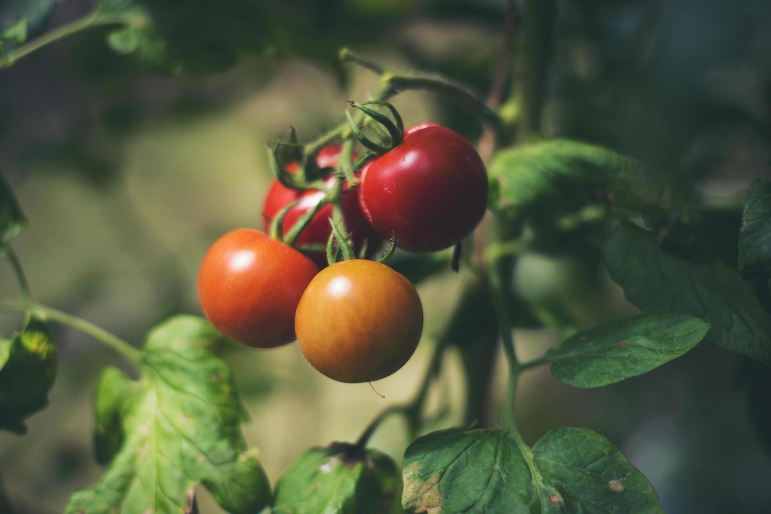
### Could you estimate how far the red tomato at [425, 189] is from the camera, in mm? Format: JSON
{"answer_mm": 217}

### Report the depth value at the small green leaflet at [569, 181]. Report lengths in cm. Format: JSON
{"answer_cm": 25.1}

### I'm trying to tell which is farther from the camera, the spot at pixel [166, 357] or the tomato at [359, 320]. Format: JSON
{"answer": "spot at pixel [166, 357]"}

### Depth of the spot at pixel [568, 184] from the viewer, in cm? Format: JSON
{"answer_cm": 25.2}

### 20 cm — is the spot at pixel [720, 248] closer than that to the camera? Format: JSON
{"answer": false}

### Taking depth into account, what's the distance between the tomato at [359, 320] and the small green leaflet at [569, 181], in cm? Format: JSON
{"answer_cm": 8.9}

